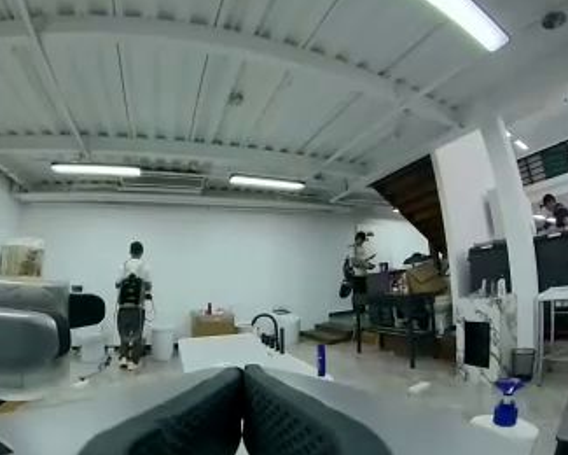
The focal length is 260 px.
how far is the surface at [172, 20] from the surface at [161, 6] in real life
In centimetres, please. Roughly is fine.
Somewhere around 15cm.
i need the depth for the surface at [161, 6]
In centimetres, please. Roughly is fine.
151cm, roughly.
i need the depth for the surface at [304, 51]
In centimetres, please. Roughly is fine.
About 214cm from the camera.
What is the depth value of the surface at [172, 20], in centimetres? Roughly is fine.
The surface at [172, 20] sits about 165cm away.
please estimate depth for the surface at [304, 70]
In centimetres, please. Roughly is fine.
215cm.
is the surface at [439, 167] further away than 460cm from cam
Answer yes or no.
no
